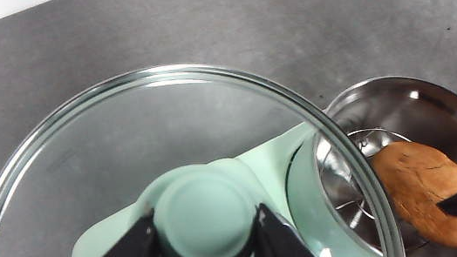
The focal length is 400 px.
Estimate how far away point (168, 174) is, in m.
0.123
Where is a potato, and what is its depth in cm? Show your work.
Location: (426, 190)
Opposite edges: (406, 221), (455, 163)
Apparent size = sqrt((455 - 406)^2 + (221 - 163)^2) = 76 px
True size: about 5.8 cm
Depth = focal length * true size / apparent size = 400 * 5.8 / 76 = 30.5 cm
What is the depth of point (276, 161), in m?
0.383
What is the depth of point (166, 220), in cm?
10.8
